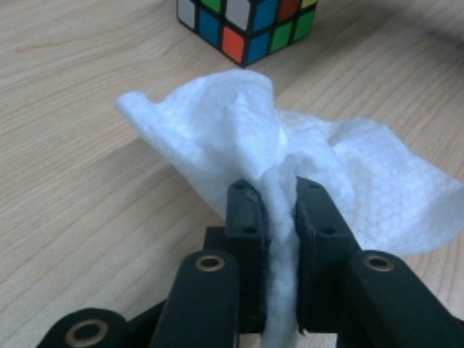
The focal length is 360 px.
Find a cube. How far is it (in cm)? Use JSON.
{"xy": [249, 28], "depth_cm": 17.2}
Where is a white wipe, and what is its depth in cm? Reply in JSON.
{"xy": [226, 138], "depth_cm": 9.8}
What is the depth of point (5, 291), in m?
0.109
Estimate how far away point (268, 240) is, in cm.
8.6
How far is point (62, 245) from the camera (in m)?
0.120
